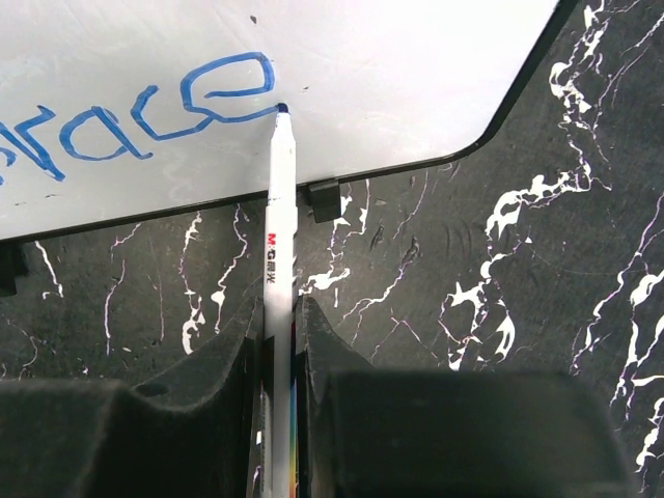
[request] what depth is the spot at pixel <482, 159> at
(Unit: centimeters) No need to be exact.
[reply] About 24 cm.
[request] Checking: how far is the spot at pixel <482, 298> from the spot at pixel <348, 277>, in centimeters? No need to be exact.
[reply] About 8 cm.
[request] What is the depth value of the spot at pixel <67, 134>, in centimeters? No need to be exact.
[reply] About 13 cm.
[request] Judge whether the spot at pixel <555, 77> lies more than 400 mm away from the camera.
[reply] No.
